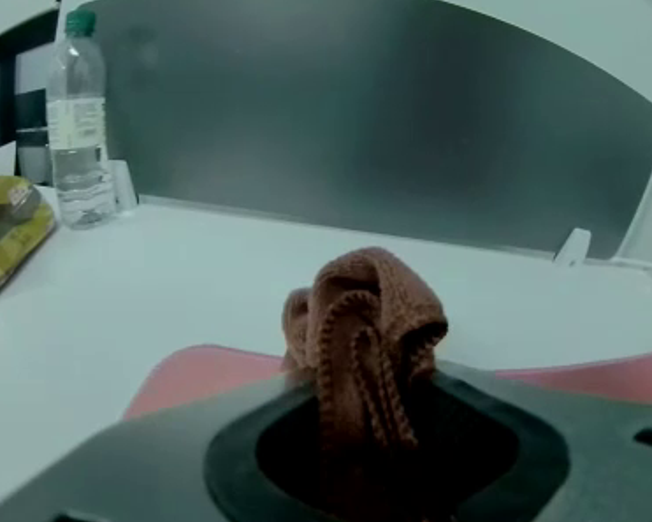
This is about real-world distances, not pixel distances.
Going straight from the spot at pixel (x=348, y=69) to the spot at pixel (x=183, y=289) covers 9.1 inches.
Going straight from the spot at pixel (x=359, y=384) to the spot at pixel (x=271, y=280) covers 5.5 inches.
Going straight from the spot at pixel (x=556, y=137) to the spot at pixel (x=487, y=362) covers 9.9 inches.
